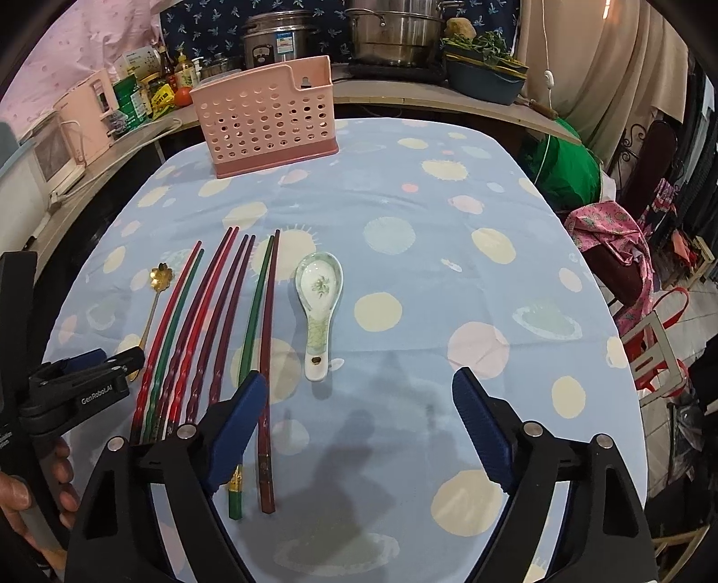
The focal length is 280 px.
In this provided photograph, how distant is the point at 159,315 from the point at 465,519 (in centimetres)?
29.5

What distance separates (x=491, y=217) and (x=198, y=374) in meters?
0.32

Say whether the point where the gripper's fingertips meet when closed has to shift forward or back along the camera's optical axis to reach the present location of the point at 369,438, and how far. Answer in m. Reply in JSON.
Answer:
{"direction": "forward", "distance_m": 0.027}

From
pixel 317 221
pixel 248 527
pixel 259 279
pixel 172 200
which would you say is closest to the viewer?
pixel 248 527

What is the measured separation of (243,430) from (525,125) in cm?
75.0

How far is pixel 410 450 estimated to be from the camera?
0.15 m

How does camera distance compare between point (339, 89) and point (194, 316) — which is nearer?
point (194, 316)

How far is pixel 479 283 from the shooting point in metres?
0.22

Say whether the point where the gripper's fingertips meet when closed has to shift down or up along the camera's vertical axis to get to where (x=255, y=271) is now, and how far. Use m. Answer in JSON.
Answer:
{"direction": "up", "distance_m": 0.063}

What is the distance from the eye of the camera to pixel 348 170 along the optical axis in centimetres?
32.5

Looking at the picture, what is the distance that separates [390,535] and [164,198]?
1.599 ft

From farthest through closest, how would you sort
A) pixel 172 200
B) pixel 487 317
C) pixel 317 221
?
pixel 172 200 > pixel 317 221 > pixel 487 317

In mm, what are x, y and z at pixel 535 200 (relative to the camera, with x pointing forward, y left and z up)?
(301, -233, 135)

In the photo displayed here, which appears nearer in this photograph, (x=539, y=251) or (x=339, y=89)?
(x=539, y=251)

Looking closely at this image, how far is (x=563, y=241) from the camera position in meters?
0.26

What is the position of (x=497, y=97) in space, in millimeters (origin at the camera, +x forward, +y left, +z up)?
(520, -361, 537)

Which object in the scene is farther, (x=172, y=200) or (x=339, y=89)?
(x=339, y=89)

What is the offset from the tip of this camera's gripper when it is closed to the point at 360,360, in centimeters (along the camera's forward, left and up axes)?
(5.7, 0.2, -0.4)

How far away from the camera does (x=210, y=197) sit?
31.4cm

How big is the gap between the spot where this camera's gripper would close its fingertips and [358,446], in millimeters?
58

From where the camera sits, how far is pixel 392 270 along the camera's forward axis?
0.23 meters

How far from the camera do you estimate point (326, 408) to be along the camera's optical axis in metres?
0.17

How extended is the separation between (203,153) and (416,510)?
604 millimetres

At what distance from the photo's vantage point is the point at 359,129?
0.41 metres

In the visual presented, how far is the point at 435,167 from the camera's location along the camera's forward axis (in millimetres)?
331

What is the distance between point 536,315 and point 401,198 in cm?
18.2

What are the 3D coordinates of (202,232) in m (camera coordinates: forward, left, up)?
(0.271, 0.179, 0.077)
